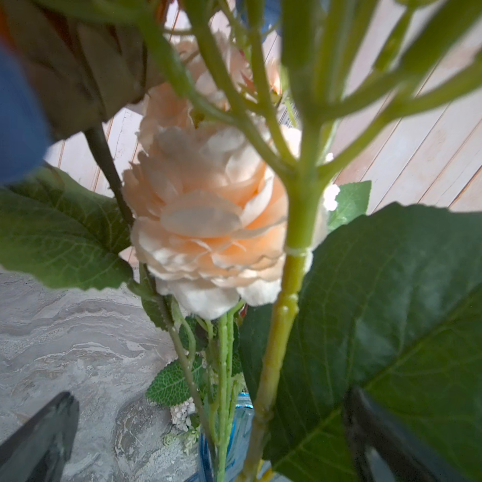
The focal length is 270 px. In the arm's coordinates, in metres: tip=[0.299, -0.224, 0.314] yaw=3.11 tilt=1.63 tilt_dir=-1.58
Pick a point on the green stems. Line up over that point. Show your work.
Green stems: pixel (282, 316)
Spot straight below the gripper: (205, 404)
Gap right in the image ≈ 0.007 m
Gap up in the image ≈ 0.000 m
Image right, in the arm's axes = (cos(yaw), sin(yaw)) = (cos(3.11), sin(3.11)) = (-1.000, 0.032)
Image up, in the arm's axes = (-sin(yaw), cos(yaw)) = (-0.032, -1.000)
Move = gap right * image right + gap up * image up = 0.007 * (-1.000, 0.032) + 0.000 * (-0.032, -1.000) = (-0.007, 0.000) m
Goal = tip + move = (0.299, -0.224) + (-0.007, 0.000) = (0.292, -0.224) m
Distance to move = sqrt((-0.007)^2 + 0.000^2) = 0.007 m
Already lined up (within 0.02 m)? 0.007 < 0.02, so yes
